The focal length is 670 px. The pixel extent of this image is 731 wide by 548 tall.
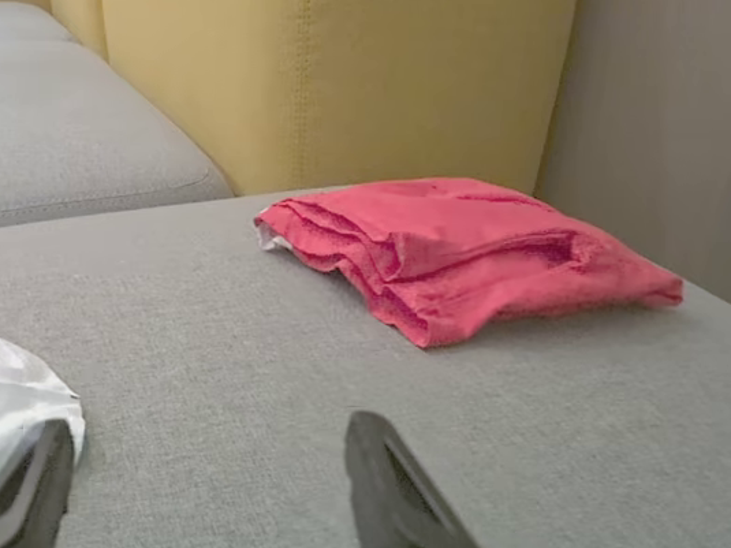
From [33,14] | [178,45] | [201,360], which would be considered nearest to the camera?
[201,360]

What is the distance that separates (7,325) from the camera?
0.304 m

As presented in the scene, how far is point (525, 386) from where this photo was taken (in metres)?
0.314

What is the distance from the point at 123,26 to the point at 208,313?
115.1cm

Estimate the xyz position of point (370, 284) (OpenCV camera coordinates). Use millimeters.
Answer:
(2, 6, 354)

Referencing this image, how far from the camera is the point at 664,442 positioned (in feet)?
0.963

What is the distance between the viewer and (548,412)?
0.984 feet

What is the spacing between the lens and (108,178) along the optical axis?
0.660 meters

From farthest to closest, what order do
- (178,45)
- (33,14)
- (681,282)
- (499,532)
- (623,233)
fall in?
(33,14) → (178,45) → (623,233) → (681,282) → (499,532)

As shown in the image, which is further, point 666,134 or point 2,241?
point 666,134

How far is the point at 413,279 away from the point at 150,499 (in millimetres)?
178

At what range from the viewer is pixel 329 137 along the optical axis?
2.238 ft

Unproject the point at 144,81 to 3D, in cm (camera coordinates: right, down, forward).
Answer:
(-38.0, -33.6, 117.6)

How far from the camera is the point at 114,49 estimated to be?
142.8 centimetres

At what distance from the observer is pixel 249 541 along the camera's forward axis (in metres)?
0.213

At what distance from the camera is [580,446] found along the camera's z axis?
0.283 metres

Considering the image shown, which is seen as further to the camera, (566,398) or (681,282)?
(681,282)

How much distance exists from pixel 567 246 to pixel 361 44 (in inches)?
14.08

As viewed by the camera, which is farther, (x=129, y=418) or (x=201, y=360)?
(x=201, y=360)

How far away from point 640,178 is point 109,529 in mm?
652

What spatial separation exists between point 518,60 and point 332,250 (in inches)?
17.30

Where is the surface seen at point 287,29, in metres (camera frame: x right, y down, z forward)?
(-0.073, -0.220, 0.652)

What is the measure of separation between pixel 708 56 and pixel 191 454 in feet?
1.962
